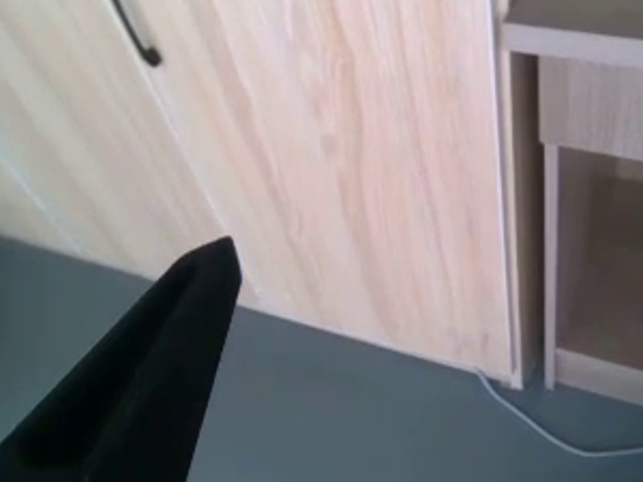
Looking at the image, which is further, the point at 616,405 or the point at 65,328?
the point at 65,328

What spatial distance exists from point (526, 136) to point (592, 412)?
0.510 meters

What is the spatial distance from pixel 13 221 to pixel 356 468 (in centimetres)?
73.1

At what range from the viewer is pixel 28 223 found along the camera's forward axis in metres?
1.309

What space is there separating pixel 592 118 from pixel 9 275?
118.0 centimetres

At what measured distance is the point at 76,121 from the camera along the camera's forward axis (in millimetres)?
982

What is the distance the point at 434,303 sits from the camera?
92.1 cm

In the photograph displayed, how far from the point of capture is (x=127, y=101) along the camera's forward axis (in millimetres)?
895

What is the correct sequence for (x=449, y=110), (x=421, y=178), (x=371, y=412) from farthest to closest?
(x=371, y=412)
(x=421, y=178)
(x=449, y=110)

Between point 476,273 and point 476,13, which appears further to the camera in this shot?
point 476,273

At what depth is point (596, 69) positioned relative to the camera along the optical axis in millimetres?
570

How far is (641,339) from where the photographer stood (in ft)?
3.045

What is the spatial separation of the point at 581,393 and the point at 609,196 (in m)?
0.316

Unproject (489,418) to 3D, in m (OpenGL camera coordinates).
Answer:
(0.253, -0.267, -1.034)

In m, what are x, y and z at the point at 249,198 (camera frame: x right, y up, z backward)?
(-0.084, 0.052, -0.932)

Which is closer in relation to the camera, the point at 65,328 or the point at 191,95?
the point at 191,95

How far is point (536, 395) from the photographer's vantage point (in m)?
1.037

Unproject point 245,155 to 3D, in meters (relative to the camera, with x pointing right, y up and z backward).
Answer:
(-0.082, 0.098, -0.868)

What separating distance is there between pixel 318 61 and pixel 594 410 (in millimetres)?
655

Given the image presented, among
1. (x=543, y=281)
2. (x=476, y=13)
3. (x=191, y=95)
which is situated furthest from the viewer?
(x=543, y=281)

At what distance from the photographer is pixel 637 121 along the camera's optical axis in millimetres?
585

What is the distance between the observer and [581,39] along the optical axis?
549 mm

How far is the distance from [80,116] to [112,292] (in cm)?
46.8
